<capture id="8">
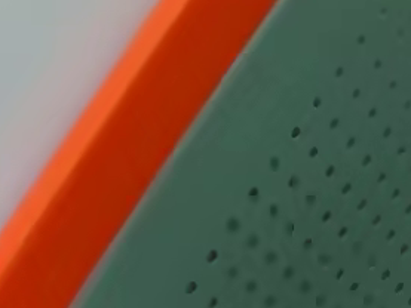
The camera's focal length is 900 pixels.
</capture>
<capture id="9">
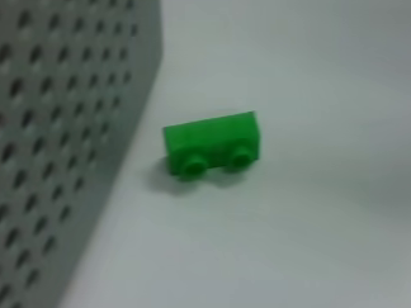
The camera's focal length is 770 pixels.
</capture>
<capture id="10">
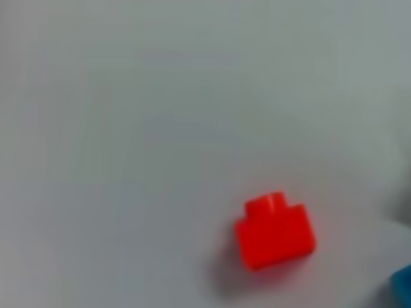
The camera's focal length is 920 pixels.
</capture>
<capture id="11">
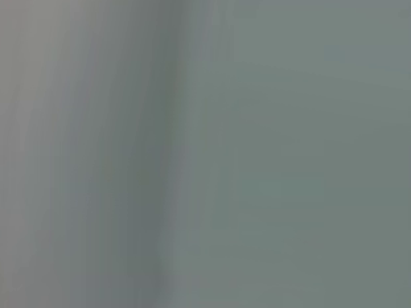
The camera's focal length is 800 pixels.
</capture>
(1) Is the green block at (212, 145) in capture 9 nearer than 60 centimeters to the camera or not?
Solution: Yes
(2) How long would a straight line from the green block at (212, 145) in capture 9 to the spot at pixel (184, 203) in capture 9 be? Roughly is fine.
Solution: Taking depth into account, the green block at (212, 145) in capture 9 and the spot at pixel (184, 203) in capture 9 are 2 centimeters apart.
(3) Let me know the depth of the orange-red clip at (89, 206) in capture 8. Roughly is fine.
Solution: Seen from the camera, the orange-red clip at (89, 206) in capture 8 lies at a depth of 21 centimeters.
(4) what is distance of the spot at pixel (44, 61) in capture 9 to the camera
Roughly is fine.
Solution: Measured from the camera, the spot at pixel (44, 61) in capture 9 is 18 centimeters away.
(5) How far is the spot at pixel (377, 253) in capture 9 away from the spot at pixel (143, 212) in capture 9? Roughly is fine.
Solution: The distance from the spot at pixel (377, 253) in capture 9 to the spot at pixel (143, 212) in capture 9 is 8 centimeters.
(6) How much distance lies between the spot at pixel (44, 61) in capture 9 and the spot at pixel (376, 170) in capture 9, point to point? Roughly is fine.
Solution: The distance of the spot at pixel (44, 61) in capture 9 from the spot at pixel (376, 170) in capture 9 is about 13 centimeters.
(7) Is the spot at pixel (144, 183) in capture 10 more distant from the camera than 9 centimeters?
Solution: Yes
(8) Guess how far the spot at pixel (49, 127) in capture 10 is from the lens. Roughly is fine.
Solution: The camera sees the spot at pixel (49, 127) in capture 10 at a depth of 21 centimeters.
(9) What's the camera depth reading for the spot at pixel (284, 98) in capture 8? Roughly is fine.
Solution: The spot at pixel (284, 98) in capture 8 sits 24 centimeters from the camera.
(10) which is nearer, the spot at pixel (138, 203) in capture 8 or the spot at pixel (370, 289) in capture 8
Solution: Between the spot at pixel (138, 203) in capture 8 and the spot at pixel (370, 289) in capture 8, the one that comes first in depth is the spot at pixel (138, 203) in capture 8.
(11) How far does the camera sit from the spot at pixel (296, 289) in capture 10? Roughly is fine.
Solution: From the lens, the spot at pixel (296, 289) in capture 10 is about 20 centimeters away.
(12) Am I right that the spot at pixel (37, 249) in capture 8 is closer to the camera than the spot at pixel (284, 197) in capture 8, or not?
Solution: Yes
